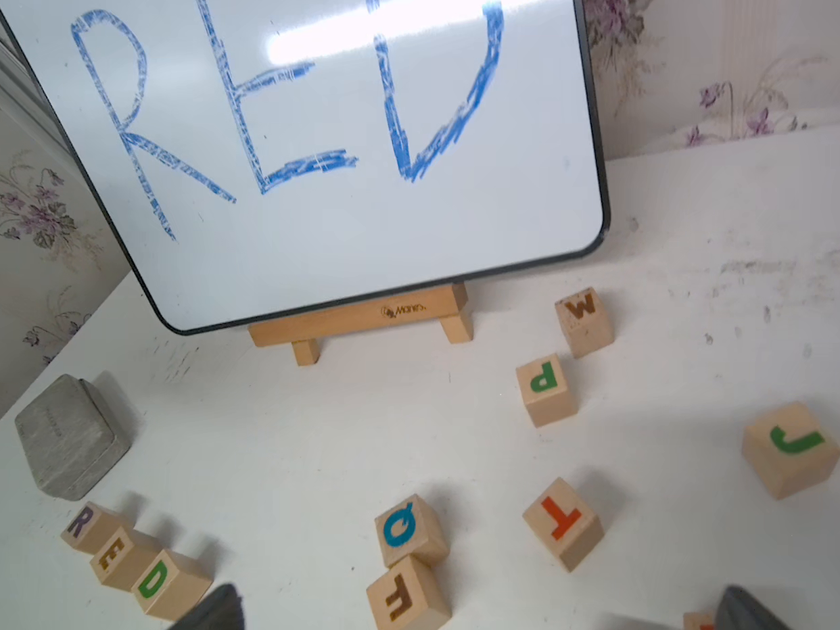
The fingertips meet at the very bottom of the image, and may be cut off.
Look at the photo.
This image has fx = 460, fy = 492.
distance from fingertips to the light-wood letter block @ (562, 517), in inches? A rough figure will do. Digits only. 6
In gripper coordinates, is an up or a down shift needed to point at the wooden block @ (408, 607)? down
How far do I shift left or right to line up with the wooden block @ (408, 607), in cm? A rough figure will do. left by 4
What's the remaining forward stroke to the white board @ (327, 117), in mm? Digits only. 282
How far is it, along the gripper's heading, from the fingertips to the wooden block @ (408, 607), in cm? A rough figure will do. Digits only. 9
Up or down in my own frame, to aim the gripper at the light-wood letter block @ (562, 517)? down
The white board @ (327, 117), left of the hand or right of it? left
